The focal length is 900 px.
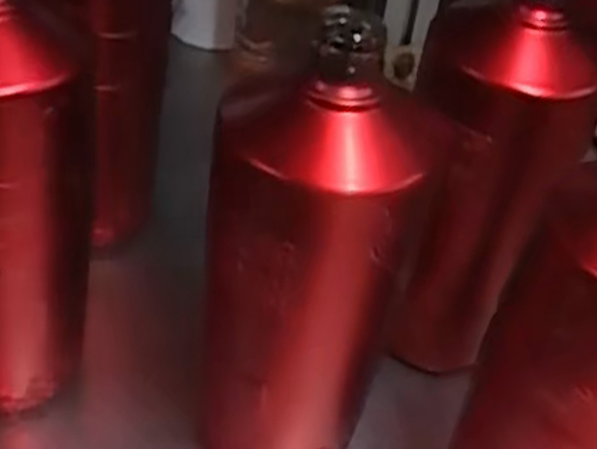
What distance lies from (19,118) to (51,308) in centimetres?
10.6

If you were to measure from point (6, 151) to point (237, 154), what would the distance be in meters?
0.081

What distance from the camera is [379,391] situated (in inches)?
18.74

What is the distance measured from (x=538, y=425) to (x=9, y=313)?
0.216m

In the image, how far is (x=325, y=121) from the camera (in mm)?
305

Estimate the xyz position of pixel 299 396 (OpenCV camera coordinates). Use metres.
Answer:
(0.000, 0.071, 0.370)

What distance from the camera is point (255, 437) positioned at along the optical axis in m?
0.388

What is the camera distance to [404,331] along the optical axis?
1.522 feet

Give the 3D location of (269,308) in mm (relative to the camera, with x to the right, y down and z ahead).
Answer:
(-11, 31, 333)

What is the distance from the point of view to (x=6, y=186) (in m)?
0.328

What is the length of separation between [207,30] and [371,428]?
45.4cm

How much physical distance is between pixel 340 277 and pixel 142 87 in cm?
20.9

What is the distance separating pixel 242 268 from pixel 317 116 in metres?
0.061

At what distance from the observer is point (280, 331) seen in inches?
13.45

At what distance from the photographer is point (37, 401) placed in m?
0.420

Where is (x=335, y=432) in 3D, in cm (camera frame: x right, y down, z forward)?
(1.7, 9.4, 40.3)

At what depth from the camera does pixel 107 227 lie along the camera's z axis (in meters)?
0.515

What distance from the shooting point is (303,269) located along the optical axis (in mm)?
315
